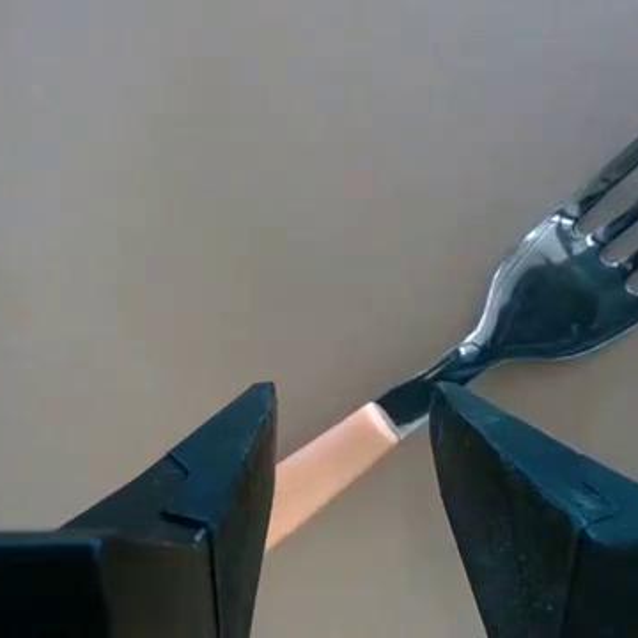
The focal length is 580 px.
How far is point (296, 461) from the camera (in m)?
0.134
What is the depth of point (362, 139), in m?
0.129
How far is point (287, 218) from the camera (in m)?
0.142
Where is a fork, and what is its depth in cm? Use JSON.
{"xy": [566, 307], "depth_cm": 11.0}
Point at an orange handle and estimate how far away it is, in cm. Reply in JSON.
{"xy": [318, 472], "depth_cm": 13.3}
